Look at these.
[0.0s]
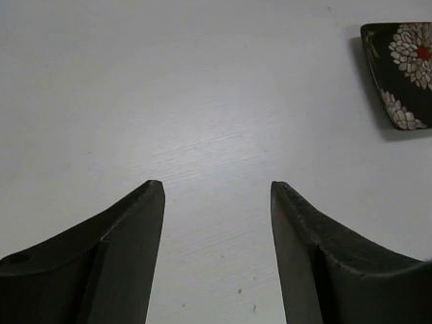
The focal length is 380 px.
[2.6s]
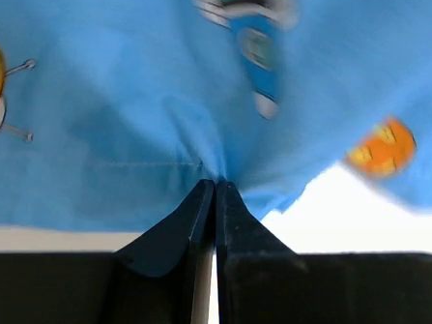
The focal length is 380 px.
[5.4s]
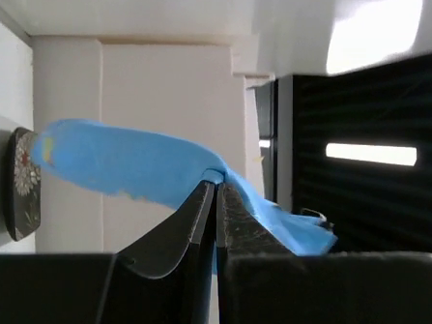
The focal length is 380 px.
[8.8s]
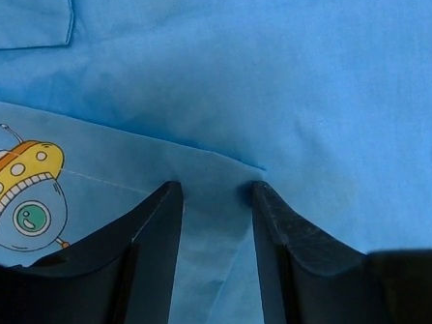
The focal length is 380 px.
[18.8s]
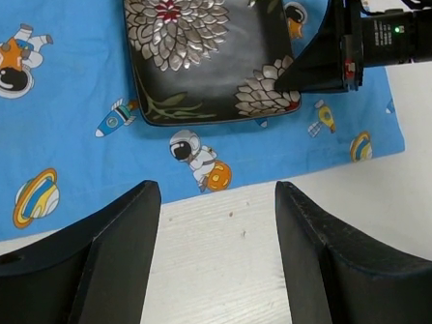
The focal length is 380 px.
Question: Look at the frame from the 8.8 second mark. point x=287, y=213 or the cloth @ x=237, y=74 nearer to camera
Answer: point x=287, y=213

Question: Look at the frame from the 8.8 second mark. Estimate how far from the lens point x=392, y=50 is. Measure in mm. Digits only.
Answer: 126

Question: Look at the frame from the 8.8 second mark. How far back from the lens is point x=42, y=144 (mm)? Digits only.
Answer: 144

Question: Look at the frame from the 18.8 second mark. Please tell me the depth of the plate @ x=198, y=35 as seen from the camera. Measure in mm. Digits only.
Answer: 438

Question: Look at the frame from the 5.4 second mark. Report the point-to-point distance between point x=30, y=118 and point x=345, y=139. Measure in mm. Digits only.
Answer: 4162

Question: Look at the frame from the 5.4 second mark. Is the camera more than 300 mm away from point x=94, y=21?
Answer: yes

